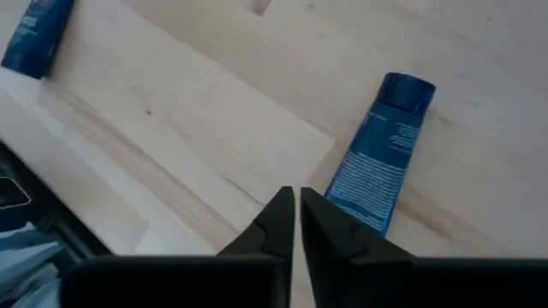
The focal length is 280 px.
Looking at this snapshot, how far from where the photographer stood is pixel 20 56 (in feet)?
0.814

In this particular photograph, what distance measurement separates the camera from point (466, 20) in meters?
0.164

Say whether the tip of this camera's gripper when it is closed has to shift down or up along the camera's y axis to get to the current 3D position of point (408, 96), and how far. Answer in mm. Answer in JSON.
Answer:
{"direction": "up", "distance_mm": 49}

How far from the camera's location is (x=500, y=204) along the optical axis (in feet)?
0.514

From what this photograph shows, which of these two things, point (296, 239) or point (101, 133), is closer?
point (296, 239)

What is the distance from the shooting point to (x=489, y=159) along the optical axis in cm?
15.9

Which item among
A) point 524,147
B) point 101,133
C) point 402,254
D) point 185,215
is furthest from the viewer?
point 101,133

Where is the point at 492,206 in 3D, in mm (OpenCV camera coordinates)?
(126, 31, 158)

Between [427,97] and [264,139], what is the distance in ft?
0.347

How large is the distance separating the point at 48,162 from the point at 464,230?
0.351 meters

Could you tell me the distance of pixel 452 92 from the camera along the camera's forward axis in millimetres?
165

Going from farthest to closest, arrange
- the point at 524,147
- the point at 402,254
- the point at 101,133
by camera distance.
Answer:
1. the point at 101,133
2. the point at 524,147
3. the point at 402,254

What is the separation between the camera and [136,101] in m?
0.237

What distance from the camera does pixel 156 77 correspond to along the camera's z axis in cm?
23.1

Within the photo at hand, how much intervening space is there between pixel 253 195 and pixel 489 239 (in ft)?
0.481

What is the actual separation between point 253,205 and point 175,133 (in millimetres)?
87

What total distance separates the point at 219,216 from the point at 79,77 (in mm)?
191

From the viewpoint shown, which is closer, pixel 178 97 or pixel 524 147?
pixel 524 147

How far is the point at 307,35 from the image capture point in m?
0.193

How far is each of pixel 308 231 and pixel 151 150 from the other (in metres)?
0.183

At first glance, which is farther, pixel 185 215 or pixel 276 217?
pixel 185 215

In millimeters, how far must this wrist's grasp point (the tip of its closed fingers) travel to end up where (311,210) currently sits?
24

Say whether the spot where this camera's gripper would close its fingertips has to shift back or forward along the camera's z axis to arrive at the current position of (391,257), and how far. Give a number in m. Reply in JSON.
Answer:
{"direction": "back", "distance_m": 0.051}

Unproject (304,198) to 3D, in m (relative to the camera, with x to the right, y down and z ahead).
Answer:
(0.011, 0.016, 0.097)

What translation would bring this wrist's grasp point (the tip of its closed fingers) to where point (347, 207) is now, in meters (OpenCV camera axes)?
(0.037, 0.016, 0.066)

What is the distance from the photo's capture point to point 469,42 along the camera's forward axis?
0.536 ft

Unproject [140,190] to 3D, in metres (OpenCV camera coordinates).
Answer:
(-0.111, 0.032, 0.234)
